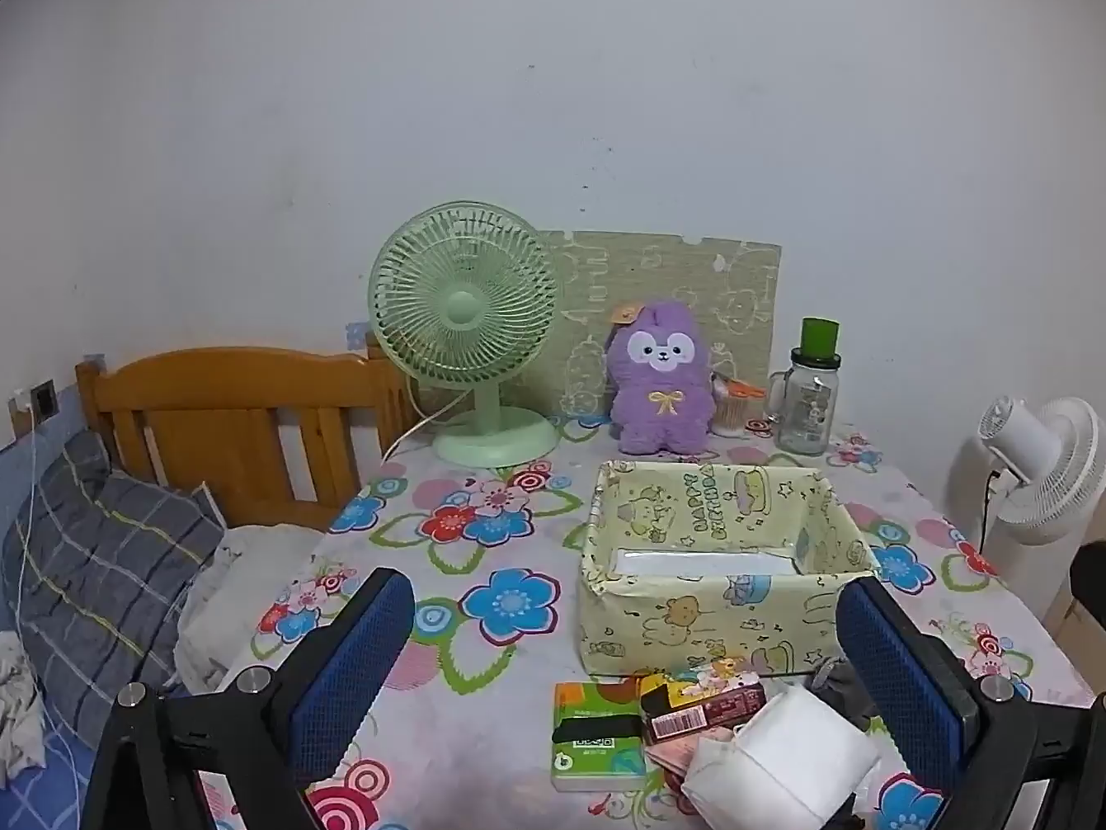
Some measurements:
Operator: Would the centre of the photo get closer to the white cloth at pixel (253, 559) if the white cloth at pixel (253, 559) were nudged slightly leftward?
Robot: no
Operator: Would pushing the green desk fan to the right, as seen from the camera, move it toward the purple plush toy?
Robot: yes
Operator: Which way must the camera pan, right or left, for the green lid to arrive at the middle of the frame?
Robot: right
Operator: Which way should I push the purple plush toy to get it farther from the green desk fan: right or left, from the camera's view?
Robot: right
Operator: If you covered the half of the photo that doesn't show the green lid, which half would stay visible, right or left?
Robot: right
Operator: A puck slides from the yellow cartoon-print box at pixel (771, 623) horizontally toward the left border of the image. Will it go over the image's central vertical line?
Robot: yes
